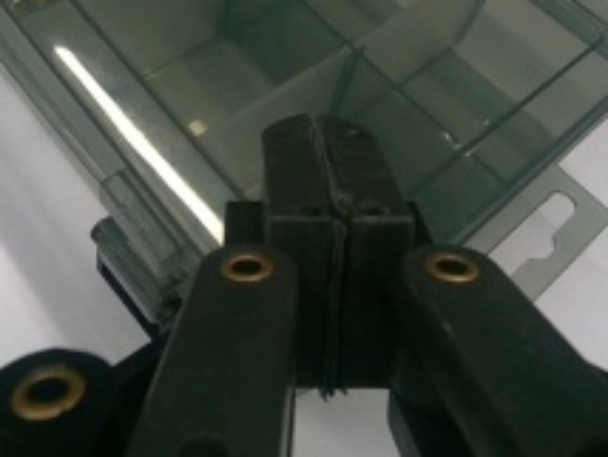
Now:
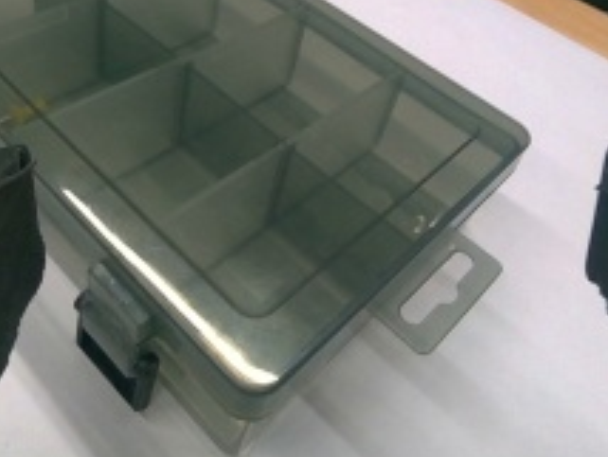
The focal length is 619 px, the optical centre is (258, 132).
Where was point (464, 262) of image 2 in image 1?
[564, 206]
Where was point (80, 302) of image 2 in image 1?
[98, 232]
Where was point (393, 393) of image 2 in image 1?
hidden
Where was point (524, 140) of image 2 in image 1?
out of view
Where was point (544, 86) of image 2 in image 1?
out of view
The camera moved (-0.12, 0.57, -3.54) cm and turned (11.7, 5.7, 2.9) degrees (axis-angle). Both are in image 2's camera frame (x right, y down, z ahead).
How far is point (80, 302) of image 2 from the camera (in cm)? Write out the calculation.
Same point in image 1: (98, 232)
Lens distortion: small
With the camera's turn undone = (98, 232) rotated by (-11.7, -5.7, -2.9) degrees = (28, 384)
Shift in y = 384 - 302 = 82 px
Pixels from centre = 384 - 132 = 252 px
Depth = (focal length · move down - pixels from centre · move ahead) / shift = (619 · 0.57 - 252 · (-3.54)) / 82 = (352.83 - (-892.08)) / 82 = 1244.91 / 82 = 15.2 cm
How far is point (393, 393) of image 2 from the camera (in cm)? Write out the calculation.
Same point in image 1: hidden, so can't triangulate
Estimated depth ≈ 18.0 cm
